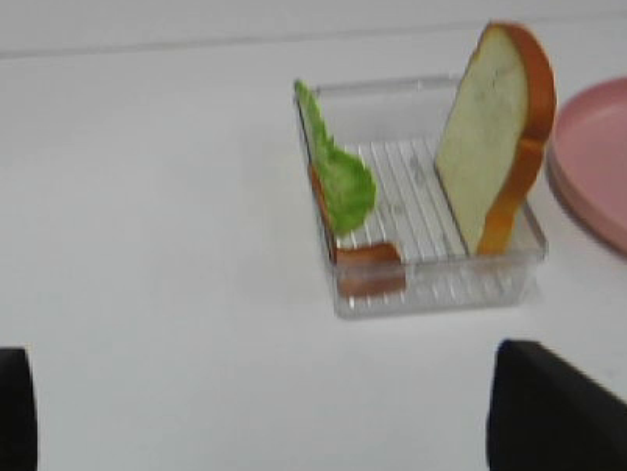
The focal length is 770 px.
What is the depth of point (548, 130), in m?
0.452
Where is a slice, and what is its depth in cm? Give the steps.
Pixel: (488, 158)
Edge pixels: (462, 236), (531, 33)
Apparent size = √((531 − 462)² + (236 − 33)²) = 214 px
Physical size ≈ 14.3 cm
Distance = focal length × physical size / apparent size = 770 × 14.3 / 214 = 51.5 cm
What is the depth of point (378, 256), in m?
0.522
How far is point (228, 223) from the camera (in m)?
0.557
